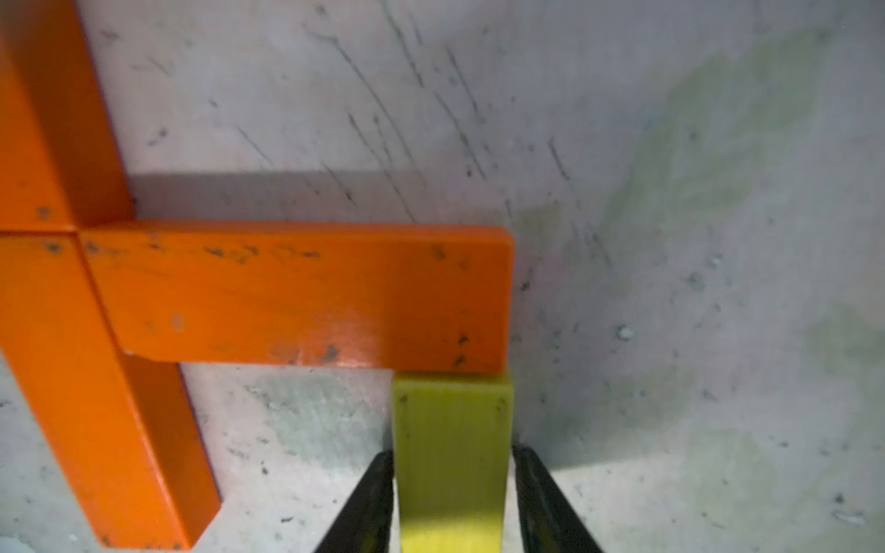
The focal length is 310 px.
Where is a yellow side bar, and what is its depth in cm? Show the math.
Pixel: (452, 421)
Opposite edges: (394, 462), (507, 462)
Size in the image = 507 − 394 = 113 px
Actual size ≈ 2.7 cm
Depth = focal length × actual size / size in the image = 310 × 2.7 / 113 = 7.4 cm
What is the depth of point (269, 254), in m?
0.065
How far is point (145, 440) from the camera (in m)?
0.082
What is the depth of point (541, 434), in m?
0.093
